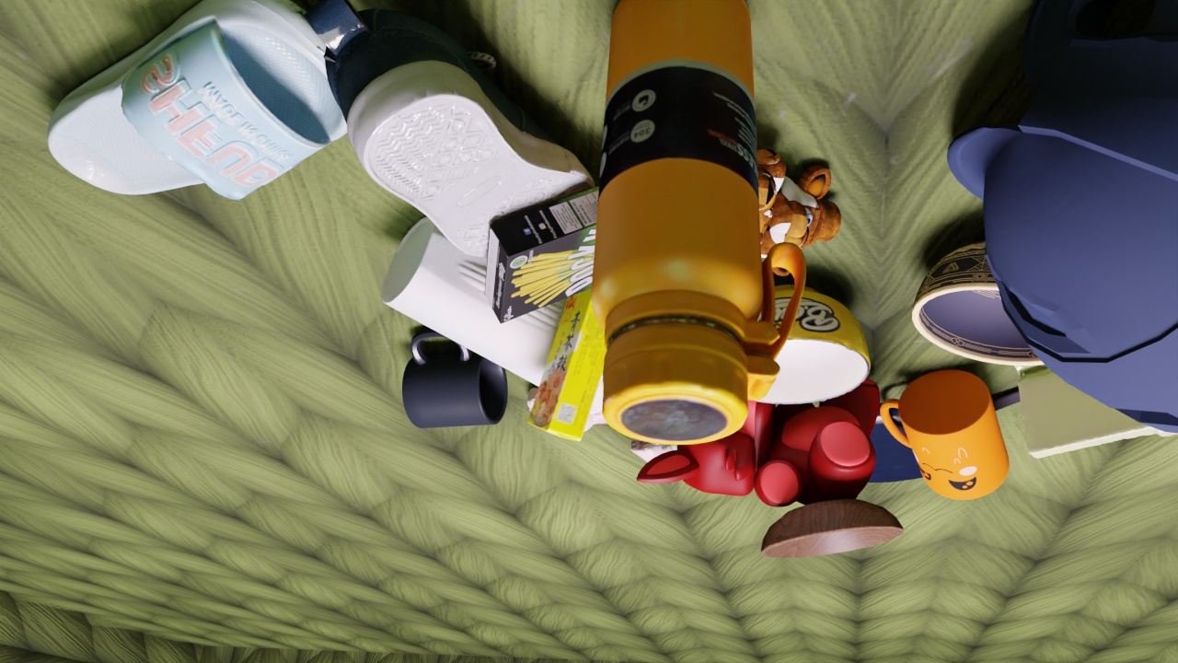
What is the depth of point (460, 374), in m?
0.760
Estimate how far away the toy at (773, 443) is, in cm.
76.8
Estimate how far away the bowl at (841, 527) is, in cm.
70.9
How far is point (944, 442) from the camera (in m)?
0.751
